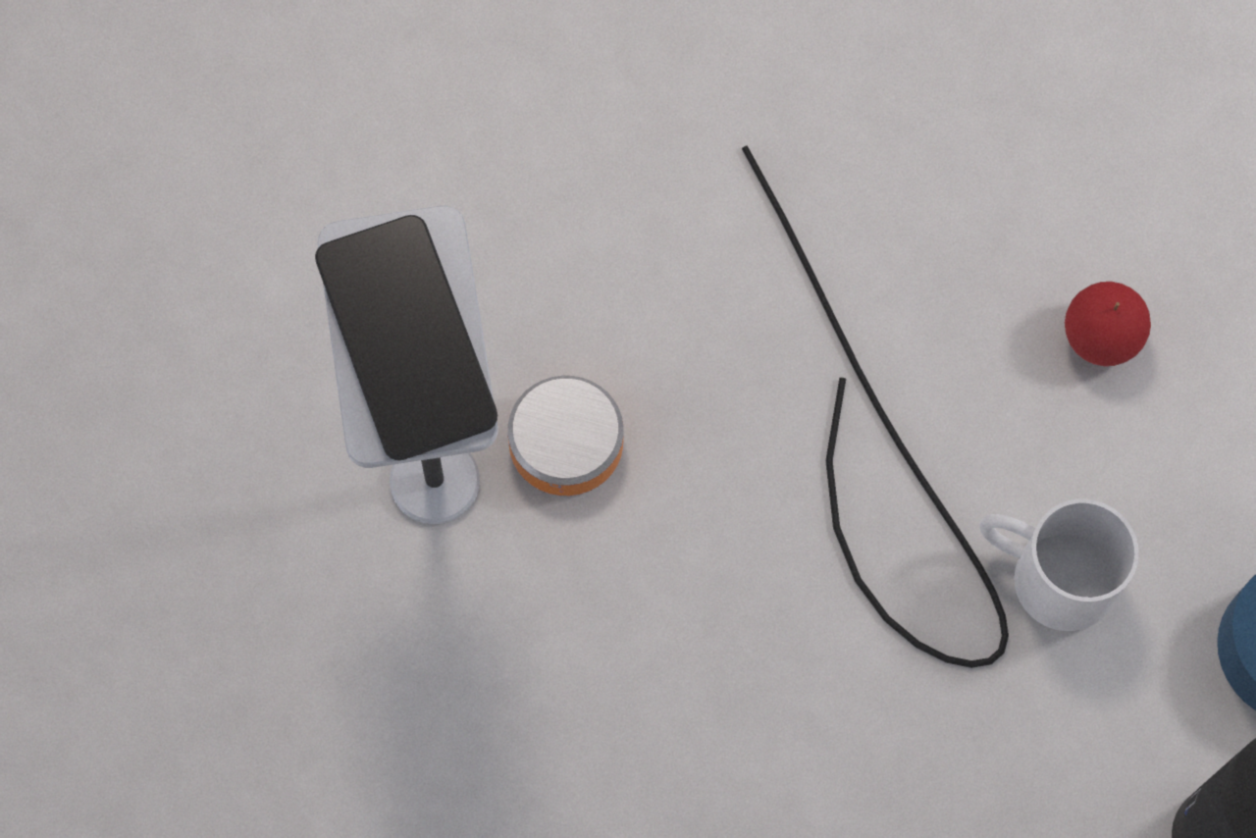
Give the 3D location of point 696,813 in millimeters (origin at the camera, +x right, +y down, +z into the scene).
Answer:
(48, 280, 1804)

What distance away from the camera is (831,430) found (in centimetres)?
189.7

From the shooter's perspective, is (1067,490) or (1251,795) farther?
(1067,490)

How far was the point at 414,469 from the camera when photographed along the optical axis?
6.165 feet

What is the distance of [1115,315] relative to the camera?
1.872 meters

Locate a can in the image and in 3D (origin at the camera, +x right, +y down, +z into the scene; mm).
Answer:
[565, 435], at (-45, 12, 1861)

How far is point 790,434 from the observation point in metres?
1.900

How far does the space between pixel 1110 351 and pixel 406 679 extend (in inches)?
22.37

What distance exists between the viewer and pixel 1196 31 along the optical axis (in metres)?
2.017

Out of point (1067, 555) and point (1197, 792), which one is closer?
point (1197, 792)

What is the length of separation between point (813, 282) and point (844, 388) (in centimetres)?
8.8

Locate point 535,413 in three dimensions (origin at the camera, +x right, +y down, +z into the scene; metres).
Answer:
(-0.068, -0.004, 1.866)

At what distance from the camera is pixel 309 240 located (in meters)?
1.948

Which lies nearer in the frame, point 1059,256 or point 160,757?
point 160,757

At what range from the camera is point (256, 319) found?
6.319 feet

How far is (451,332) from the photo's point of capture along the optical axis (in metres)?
1.591

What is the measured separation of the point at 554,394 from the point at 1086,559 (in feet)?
1.338

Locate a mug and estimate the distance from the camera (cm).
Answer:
[1069, 561], 186.5 cm

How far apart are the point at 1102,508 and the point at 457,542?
1.528 feet
